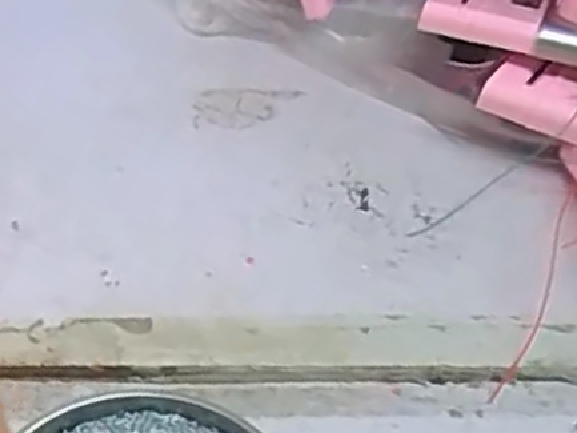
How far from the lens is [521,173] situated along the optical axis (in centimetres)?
56.3

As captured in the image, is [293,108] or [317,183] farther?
[293,108]

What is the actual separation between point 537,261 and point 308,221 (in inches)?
4.77

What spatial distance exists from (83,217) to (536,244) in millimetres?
246

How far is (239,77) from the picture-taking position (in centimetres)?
62.3

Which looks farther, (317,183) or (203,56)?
(203,56)

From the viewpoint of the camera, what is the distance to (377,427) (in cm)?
42.8

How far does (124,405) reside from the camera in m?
0.395

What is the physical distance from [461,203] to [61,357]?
0.818ft

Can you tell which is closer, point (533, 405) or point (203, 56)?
point (533, 405)

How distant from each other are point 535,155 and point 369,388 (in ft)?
0.669

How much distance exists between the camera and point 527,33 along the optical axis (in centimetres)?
56.5

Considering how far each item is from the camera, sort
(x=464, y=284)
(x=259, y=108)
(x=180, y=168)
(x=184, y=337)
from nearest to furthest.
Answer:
(x=184, y=337)
(x=464, y=284)
(x=180, y=168)
(x=259, y=108)

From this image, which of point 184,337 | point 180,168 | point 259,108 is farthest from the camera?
point 259,108

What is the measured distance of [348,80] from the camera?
0.632 meters

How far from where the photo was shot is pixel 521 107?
55.0 centimetres

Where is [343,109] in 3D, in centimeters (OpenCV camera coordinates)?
(3.4, -7.0, 61.2)

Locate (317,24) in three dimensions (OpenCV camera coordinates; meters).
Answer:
(0.019, -0.136, 0.652)

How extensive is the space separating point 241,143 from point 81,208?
12.3 cm

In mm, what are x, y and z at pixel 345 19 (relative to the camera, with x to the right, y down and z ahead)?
(39, -143, 671)

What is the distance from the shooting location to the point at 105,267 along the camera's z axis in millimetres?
469

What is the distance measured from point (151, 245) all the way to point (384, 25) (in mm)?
277

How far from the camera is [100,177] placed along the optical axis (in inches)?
20.79
